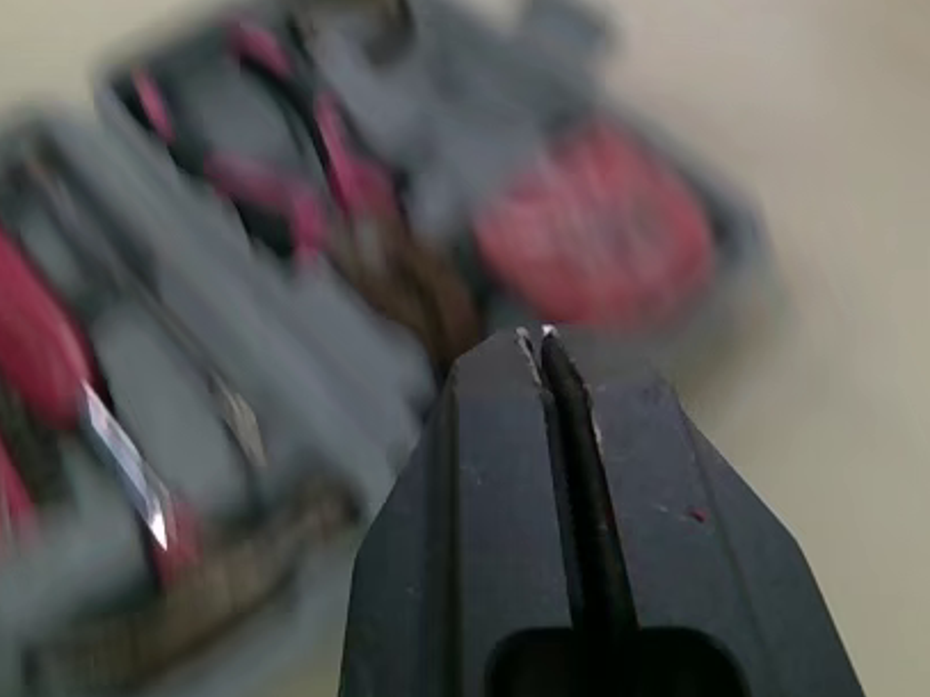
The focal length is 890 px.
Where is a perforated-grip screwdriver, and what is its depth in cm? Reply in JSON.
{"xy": [39, 353], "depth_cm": 23.8}
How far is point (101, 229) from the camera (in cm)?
27.6
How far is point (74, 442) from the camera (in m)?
0.23
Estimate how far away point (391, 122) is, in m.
0.29
